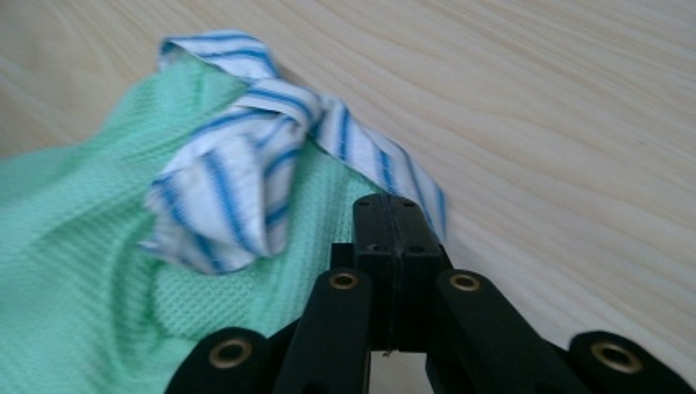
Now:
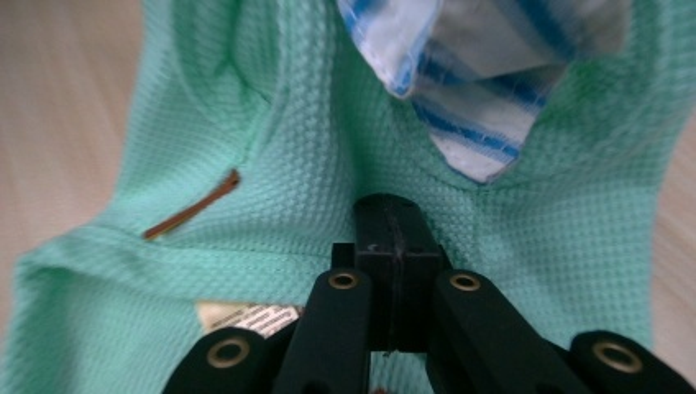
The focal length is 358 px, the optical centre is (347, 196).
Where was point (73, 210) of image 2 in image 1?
out of view
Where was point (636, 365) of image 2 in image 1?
on the gripper
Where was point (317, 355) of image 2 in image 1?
on the gripper
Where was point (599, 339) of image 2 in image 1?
on the gripper
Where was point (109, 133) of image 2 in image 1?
out of view
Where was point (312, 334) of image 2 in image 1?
on the gripper
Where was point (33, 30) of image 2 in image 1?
out of view
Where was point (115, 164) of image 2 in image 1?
out of view
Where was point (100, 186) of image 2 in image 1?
out of view
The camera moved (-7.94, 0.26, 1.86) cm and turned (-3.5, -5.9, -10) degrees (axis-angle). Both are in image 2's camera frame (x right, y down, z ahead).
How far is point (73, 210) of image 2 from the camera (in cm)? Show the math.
Same point in image 1: out of view, so can't triangulate
Depth ≈ 13.1 cm
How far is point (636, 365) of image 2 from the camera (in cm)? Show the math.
Same point in image 1: it moves with the camera, so can't triangulate
Depth ≈ 5.0 cm
